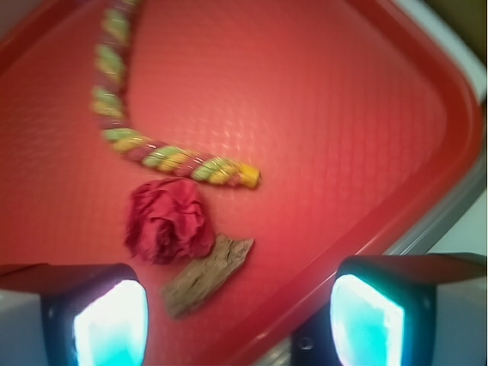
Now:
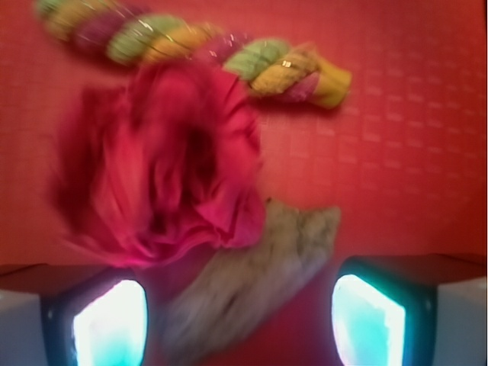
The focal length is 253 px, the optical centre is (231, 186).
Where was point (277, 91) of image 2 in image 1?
[221, 183]
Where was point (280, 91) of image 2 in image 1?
[222, 183]
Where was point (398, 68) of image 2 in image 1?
[294, 161]
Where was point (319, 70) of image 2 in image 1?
[240, 172]
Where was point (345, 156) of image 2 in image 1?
[261, 211]
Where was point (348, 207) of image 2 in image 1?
[262, 238]
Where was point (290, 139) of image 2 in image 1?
[232, 202]
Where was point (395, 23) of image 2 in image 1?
[294, 134]
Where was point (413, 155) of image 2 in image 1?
[301, 210]
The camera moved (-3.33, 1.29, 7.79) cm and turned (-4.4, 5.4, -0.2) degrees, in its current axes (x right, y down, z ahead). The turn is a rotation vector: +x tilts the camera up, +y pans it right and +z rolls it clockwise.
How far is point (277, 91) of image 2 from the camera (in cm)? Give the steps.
Match in image 1: (221, 183)
Lens distortion: small
Corrected for the turn = (221, 183) rotated by (4.4, -5.4, 0.2) degrees = (197, 163)
Shift in x = 197 - 277 = -80 px
Pixels from centre = 197 - 231 = -34 px
Depth = (focal length * move right - pixels from centre * move ahead) / shift = (253 * (-3.33) - (-34) * 7.79) / (-80) = (-842.49 - (-264.86)) / (-80) = -577.63 / (-80) = 7.2 cm
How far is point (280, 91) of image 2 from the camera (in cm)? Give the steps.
Match in image 1: (222, 183)
Lens distortion: small
Corrected for the turn = (222, 183) rotated by (4.4, -5.4, 0.2) degrees = (198, 163)
Shift in x = 198 - 280 = -82 px
Pixels from centre = 198 - 231 = -33 px
Depth = (focal length * move right - pixels from centre * move ahead) / shift = (253 * (-3.33) - (-33) * 7.79) / (-82) = (-842.49 - (-257.07)) / (-82) = -585.42 / (-82) = 7.1 cm
